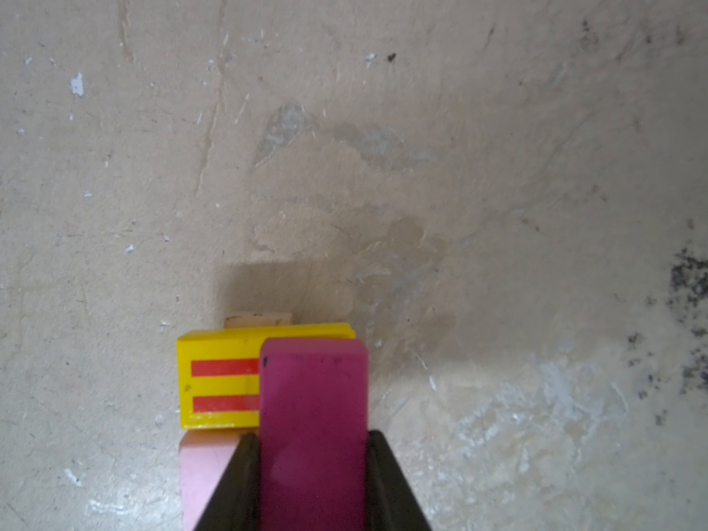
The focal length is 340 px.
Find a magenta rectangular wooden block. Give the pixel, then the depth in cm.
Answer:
[313,379], 8.7 cm

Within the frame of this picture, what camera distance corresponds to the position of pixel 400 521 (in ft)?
0.218

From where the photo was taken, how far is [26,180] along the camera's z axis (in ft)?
0.397

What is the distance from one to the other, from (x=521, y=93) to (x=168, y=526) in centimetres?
21.8

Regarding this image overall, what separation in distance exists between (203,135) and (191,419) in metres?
0.100

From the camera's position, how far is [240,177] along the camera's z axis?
13.2 centimetres

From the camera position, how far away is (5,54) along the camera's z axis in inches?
4.70

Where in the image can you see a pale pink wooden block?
[203,477]

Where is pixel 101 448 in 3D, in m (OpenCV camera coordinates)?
(-0.105, 0.071, 0.127)

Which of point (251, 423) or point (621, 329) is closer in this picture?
point (251, 423)

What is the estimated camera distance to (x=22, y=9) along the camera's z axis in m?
0.120

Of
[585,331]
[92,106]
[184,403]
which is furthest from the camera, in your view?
[585,331]

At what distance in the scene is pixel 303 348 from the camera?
89 millimetres

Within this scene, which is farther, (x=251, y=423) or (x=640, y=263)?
(x=640, y=263)

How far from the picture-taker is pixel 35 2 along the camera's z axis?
0.396 feet

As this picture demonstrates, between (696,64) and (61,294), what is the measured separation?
0.882 ft

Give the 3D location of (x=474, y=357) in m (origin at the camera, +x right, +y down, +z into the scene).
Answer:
(0.047, 0.034, 0.144)

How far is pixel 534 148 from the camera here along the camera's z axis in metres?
0.146
